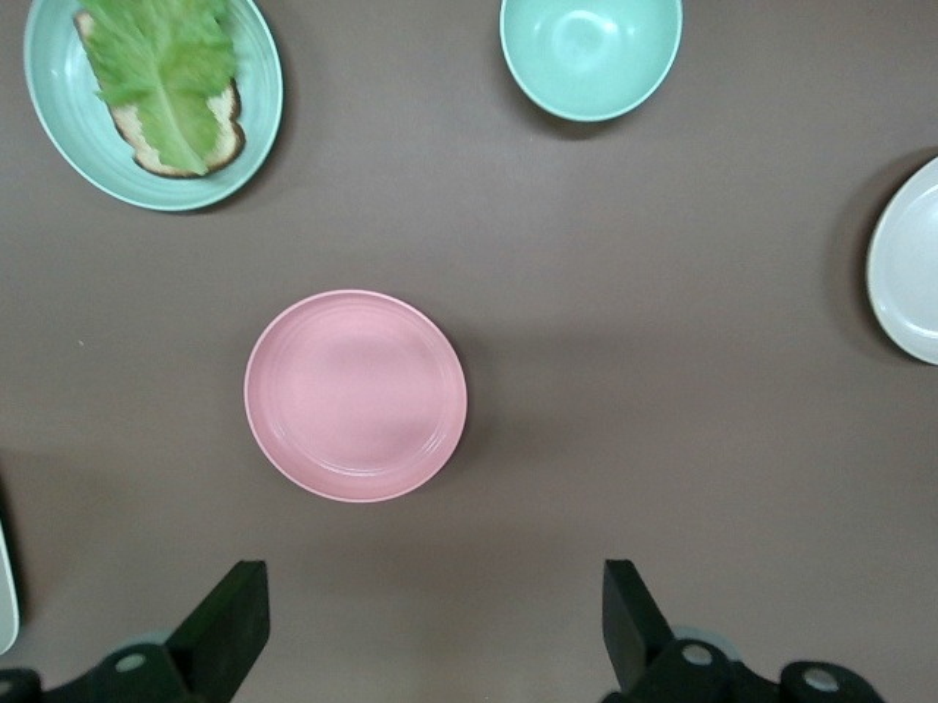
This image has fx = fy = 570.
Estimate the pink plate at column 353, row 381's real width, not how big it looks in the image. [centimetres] Somewhere near 19.7 centimetres.
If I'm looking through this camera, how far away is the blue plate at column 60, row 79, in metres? About 0.457 metres.
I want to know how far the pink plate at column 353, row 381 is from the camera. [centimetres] About 52.4 centimetres.
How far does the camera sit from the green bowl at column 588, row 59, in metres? 0.458 metres or so.
